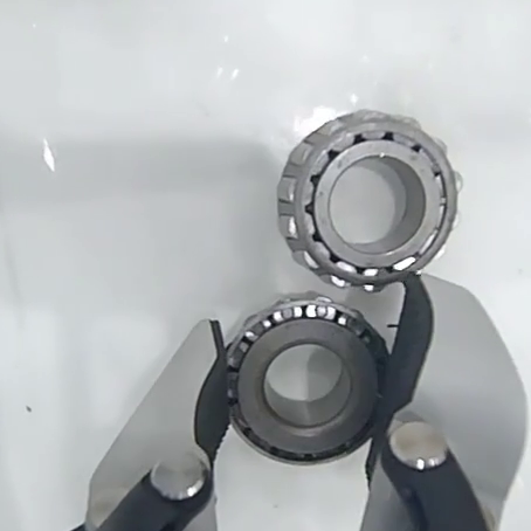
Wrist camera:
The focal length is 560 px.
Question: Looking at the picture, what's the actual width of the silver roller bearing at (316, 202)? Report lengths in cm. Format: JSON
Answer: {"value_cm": 4}

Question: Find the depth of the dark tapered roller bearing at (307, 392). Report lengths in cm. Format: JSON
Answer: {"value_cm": 13}

